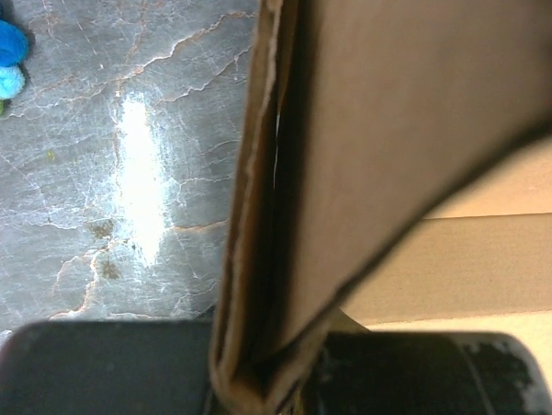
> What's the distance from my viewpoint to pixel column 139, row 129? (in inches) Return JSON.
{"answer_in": 7.5}
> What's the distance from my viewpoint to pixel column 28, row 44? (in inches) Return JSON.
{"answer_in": 6.5}
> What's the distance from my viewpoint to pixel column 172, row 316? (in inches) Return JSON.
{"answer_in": 8.9}
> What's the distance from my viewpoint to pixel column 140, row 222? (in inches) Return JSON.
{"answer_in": 8.1}
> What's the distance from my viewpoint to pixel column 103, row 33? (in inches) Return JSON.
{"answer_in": 6.9}
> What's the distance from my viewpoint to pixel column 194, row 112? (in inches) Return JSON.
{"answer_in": 7.7}
